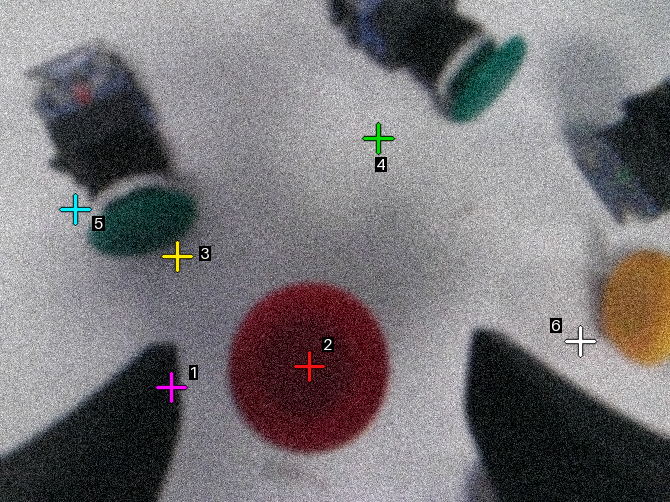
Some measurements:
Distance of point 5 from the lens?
Approx. 20.6 cm
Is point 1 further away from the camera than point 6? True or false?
False
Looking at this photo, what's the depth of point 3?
Approx. 20.1 cm
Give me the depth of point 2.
Approx. 12.6 cm
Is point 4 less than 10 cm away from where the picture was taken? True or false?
False
